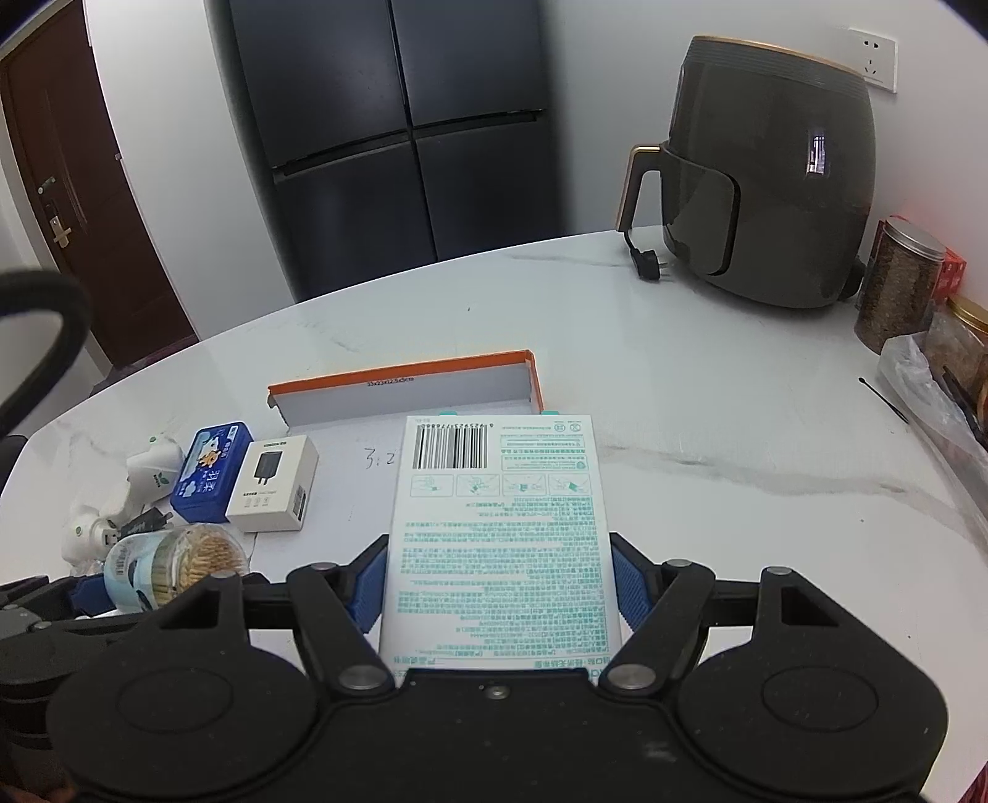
If I put my fingers on the left side of the barcode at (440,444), from the camera's view, are they between the barcode and the dark air fryer?
no
Does a tool sliding straight from the barcode to the dark air fryer move toward the image's right edge?
yes
If this picture were rotated 90 degrees counterclockwise, which of the dark air fryer or the barcode would be further left?
the dark air fryer
A robot ignoring depth compares the image sizes of the dark air fryer and the barcode. Would it overestimate or underestimate the true size of the barcode relative to the dark air fryer?
overestimate
Using a camera frame where z increases straight out from the lens, is the z value of the dark air fryer larger than that of the barcode?
yes
